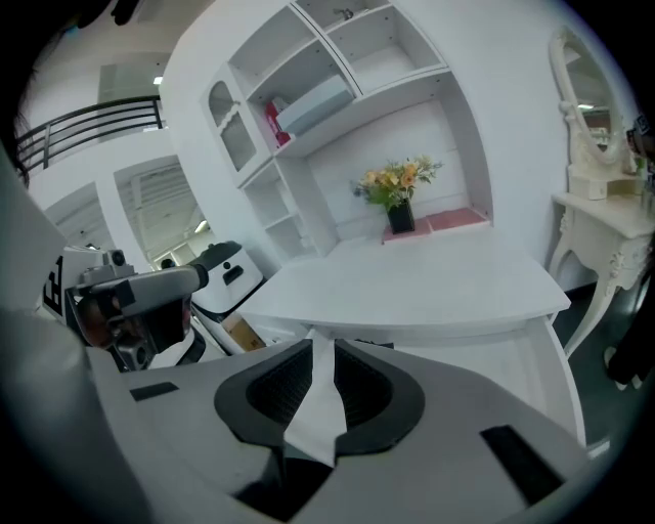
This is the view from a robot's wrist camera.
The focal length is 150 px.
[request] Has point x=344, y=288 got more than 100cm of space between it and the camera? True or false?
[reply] False
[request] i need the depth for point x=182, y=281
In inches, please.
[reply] 4.0in
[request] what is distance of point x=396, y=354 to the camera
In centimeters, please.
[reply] 7.9cm
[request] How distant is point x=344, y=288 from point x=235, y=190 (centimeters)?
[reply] 115.3cm
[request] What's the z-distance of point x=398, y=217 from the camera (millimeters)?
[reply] 548mm
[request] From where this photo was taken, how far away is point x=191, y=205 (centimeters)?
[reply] 297.3cm
